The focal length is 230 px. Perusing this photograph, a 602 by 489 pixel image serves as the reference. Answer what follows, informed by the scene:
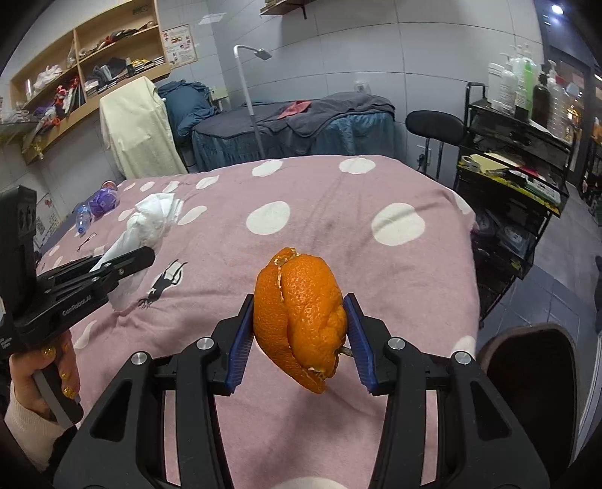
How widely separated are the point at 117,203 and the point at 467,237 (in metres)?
1.068

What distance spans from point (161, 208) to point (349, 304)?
168 mm

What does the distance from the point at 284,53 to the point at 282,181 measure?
1667 mm

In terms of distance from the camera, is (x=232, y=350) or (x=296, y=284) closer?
(x=232, y=350)

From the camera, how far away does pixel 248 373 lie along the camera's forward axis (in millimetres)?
178

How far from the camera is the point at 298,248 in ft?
1.011

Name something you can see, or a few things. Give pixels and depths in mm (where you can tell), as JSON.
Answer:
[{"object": "black stool", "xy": [435, 126], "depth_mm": 770}, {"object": "plastic bottle", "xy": [84, 219]}, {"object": "bed cover", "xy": [376, 271], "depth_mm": 243}, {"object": "purple wrapper", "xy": [102, 201]}, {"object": "orange peel", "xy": [301, 316], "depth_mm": 98}]

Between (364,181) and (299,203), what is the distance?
0.109 meters

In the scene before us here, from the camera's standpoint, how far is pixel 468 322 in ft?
0.549

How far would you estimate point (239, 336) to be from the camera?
3.33 inches

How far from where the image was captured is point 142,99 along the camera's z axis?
103.6 centimetres

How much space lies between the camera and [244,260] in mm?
309

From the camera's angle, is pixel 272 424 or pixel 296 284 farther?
pixel 272 424

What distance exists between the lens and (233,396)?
0.156 m

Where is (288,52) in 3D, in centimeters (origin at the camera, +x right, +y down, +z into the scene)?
(-10.4, -146.6, 131.8)

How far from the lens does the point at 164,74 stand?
1188 mm

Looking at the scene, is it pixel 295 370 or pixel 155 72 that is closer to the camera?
pixel 295 370

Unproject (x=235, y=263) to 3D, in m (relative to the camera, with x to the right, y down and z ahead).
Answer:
(-0.090, 0.026, 0.306)
